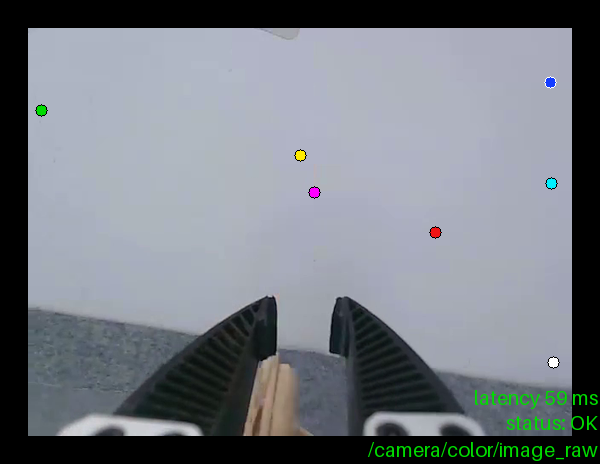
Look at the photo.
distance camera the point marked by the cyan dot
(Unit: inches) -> 15.4 inches
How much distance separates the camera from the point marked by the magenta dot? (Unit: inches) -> 15.0 inches
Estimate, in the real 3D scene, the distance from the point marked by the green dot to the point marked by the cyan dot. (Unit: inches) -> 19.3 inches
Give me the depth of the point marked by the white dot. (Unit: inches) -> 20.1 inches
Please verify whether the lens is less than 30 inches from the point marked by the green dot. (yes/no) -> yes
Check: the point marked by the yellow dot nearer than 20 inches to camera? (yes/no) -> yes
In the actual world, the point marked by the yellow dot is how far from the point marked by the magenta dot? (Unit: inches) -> 1.6 inches
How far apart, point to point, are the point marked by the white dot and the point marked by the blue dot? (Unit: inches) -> 14.3 inches
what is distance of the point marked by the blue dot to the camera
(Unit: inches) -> 13.8 inches
